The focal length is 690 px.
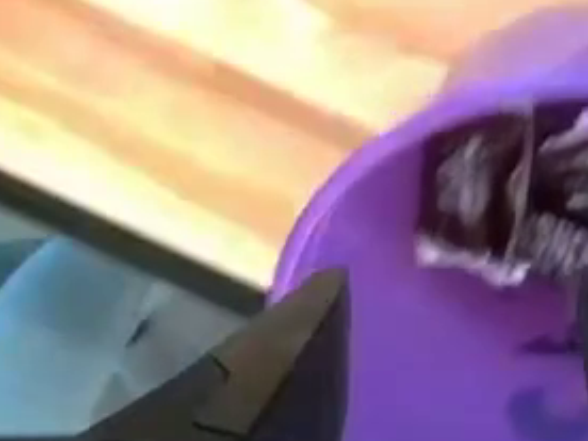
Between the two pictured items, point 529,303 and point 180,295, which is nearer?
point 529,303

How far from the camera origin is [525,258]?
0.235 m

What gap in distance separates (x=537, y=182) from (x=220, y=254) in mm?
149

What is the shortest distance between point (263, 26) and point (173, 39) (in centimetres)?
3.7

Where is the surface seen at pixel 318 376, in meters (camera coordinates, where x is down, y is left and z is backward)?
(0.018, -0.003, -0.082)

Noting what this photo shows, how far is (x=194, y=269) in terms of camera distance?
1.070 feet

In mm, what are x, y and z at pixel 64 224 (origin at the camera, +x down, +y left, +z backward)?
(1, 102, -336)

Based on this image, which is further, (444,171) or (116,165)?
(116,165)

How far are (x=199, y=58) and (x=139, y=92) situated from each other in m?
0.032

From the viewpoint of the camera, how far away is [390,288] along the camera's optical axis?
216mm

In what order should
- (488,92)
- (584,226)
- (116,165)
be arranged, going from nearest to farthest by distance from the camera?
(488,92) < (584,226) < (116,165)

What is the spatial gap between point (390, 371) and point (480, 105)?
110 millimetres

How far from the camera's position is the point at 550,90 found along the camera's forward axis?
0.111 m

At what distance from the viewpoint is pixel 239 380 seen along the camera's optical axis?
7.0 cm

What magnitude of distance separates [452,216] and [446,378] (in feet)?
0.173

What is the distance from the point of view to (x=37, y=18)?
28.3 cm

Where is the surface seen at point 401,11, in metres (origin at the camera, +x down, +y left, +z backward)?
(-0.072, -0.037, -0.232)

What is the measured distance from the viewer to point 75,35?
281 millimetres

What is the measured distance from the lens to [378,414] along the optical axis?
0.196 meters

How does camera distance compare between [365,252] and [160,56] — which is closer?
[365,252]

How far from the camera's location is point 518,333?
244 mm

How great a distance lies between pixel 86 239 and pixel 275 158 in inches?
4.25

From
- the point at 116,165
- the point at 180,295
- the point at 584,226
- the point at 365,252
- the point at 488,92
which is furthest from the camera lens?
the point at 180,295
